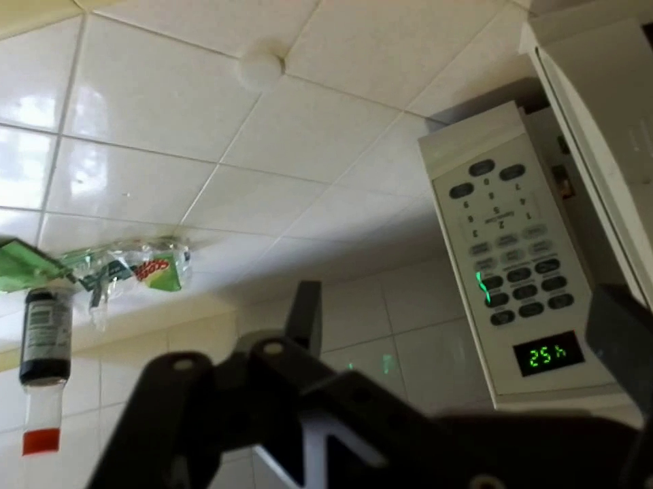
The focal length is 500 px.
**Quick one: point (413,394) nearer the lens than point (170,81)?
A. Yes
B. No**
B.

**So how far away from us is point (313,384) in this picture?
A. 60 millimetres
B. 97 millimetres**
B.

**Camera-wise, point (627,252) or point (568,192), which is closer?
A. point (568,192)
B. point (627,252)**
B.

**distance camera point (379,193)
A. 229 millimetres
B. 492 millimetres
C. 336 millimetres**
B.

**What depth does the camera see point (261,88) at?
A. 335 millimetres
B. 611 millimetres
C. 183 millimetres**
A.

